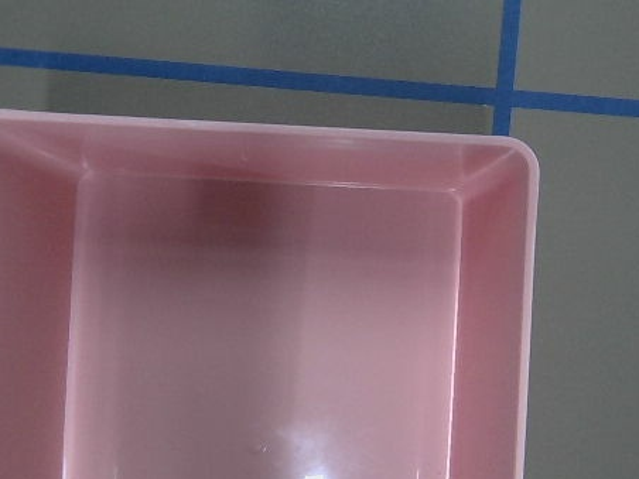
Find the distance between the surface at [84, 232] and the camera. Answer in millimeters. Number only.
380
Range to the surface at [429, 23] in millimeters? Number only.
386
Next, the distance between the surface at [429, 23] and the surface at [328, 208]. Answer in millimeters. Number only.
123
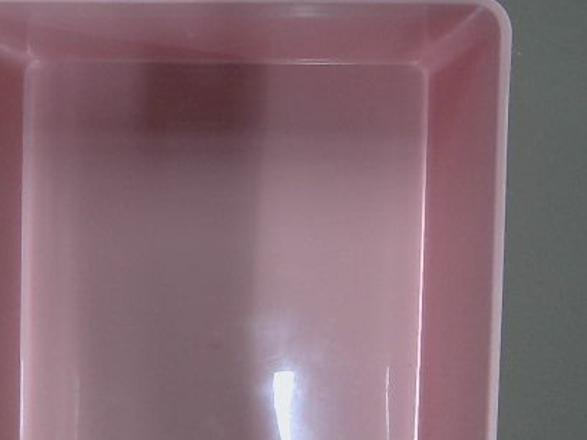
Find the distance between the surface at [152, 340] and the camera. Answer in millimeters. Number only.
370
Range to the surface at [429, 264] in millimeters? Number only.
364
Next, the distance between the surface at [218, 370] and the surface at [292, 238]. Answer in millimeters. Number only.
84
